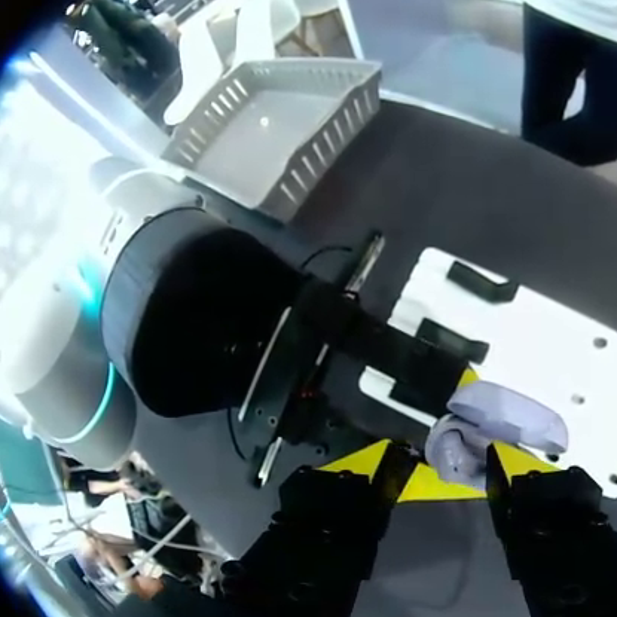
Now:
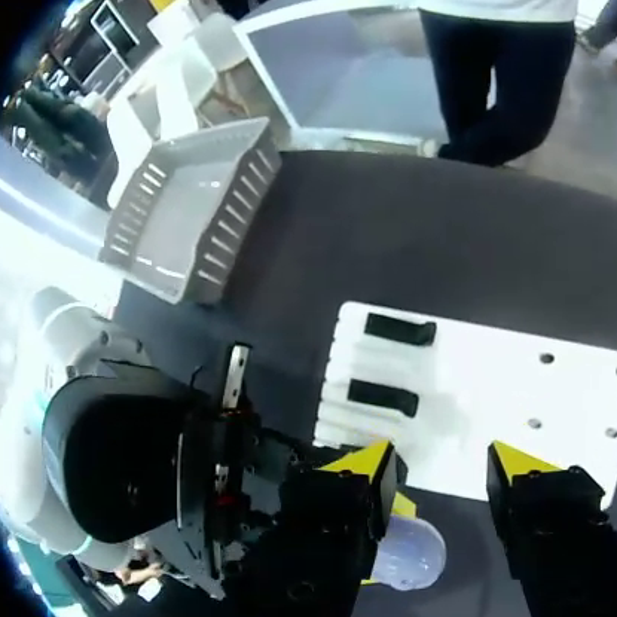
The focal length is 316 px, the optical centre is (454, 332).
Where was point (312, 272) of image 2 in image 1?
[398, 214]
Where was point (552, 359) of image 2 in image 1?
[604, 344]
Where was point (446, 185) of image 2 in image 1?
[535, 168]
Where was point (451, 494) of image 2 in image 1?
hidden
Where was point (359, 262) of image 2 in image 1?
[446, 216]
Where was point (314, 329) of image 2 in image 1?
[389, 266]
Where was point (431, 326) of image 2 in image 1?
[511, 287]
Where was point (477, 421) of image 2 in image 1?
[533, 383]
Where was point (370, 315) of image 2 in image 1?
[455, 264]
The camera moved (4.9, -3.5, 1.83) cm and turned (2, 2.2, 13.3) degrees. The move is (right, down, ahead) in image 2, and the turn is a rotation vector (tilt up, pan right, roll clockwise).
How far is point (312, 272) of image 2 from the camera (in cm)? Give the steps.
Same point in image 1: (398, 214)
Lens distortion: too large to triangulate
Estimated depth: about 30.2 cm
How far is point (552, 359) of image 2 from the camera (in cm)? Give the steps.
Same point in image 1: (604, 344)
Lens distortion: too large to triangulate
Estimated depth: about 27.6 cm
